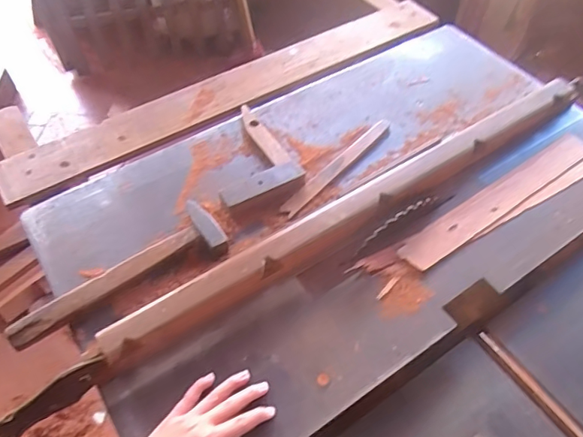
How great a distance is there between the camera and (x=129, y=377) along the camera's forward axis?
1.930ft

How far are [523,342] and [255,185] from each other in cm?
42.8

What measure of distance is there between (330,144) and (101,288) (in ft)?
1.379

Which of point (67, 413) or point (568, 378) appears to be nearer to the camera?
point (568, 378)

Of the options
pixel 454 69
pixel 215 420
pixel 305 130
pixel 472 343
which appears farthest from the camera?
pixel 454 69

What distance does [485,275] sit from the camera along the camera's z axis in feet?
2.204

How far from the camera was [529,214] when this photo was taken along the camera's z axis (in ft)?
2.429

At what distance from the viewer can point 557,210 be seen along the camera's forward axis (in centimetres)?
74.5

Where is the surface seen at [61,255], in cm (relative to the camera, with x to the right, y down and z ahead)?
(-32.0, 5.2, 69.1)

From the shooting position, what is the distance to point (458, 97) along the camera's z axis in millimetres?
899

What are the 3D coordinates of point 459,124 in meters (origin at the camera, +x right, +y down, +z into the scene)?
(0.292, -0.164, 0.860)

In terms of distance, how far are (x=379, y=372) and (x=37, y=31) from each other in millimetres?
2281

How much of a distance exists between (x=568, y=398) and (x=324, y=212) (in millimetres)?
385

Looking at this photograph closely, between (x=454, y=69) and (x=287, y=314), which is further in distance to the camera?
(x=454, y=69)

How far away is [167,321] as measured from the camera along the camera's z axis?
1.931 ft

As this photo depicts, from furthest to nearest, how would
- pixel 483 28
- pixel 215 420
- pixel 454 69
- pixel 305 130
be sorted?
pixel 483 28 > pixel 454 69 > pixel 305 130 > pixel 215 420

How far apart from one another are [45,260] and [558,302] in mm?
717

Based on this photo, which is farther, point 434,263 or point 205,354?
point 434,263

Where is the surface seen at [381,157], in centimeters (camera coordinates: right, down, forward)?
(14.7, -10.0, 81.1)

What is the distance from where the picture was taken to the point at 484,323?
676mm

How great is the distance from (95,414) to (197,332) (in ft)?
2.885

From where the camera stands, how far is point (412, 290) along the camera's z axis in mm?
655

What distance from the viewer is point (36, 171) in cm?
79.0
